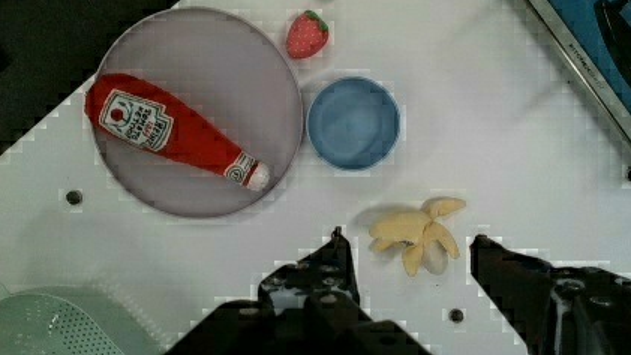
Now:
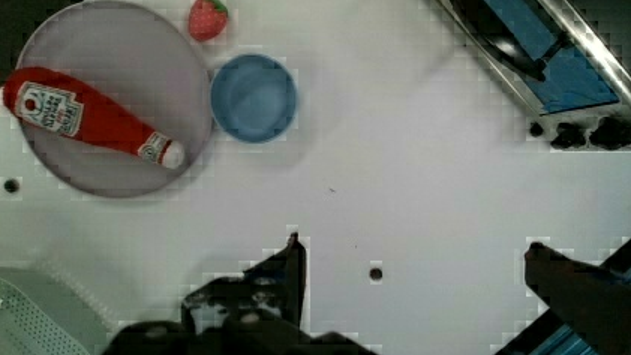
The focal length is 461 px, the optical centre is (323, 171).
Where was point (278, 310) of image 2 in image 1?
on the gripper
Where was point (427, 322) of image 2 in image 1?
hidden
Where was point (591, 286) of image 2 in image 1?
on the gripper
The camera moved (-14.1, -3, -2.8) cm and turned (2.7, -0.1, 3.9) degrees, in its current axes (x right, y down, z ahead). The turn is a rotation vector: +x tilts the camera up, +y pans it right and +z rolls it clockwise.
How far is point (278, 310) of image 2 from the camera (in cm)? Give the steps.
Same point in image 1: it moves with the camera, so can't triangulate
Depth ≈ 11.0 cm
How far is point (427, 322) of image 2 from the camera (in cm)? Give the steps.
Same point in image 1: hidden, so can't triangulate
Depth ≈ 61.4 cm
